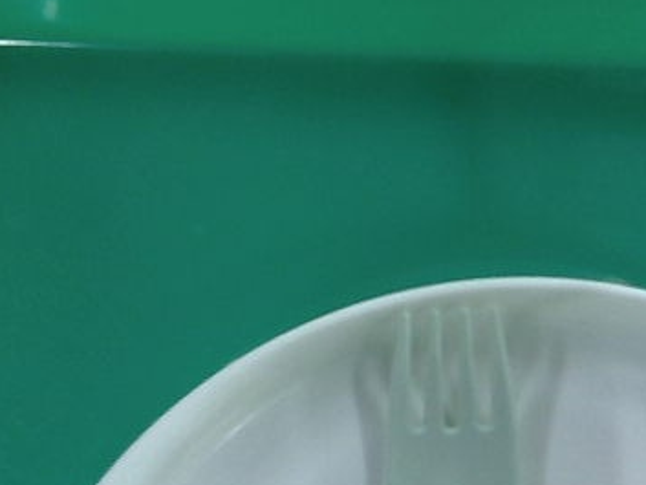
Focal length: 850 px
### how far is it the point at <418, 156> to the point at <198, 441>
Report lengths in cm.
6.7 centimetres

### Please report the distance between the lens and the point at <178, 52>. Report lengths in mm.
170 millimetres

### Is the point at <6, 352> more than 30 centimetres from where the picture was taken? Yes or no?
no

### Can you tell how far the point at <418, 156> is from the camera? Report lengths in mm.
166 millimetres

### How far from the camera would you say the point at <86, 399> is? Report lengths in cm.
17.5 centimetres

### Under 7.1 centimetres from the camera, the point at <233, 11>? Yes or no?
no

